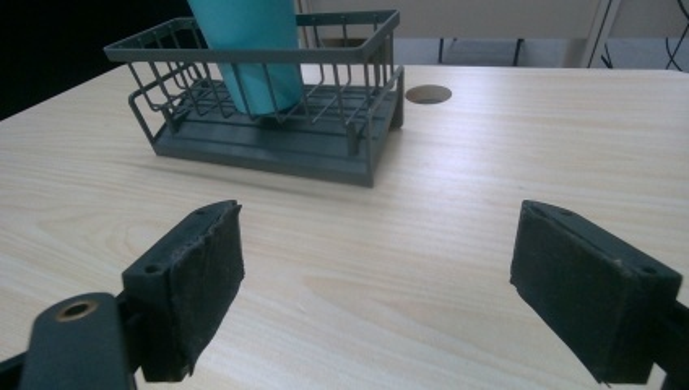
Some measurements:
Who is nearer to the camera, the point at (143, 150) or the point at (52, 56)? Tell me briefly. The point at (143, 150), it seems.
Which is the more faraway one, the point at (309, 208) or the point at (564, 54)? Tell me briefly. That's the point at (564, 54).
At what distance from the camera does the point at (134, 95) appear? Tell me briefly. Depth: 320 mm.
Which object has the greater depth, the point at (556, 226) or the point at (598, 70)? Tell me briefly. The point at (598, 70) is the farther one.
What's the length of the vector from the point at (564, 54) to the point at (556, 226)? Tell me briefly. approx 1889 mm
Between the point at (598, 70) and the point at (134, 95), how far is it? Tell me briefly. Roughly 476 mm.
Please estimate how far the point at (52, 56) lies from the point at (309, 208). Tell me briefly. Approximately 1025 mm.
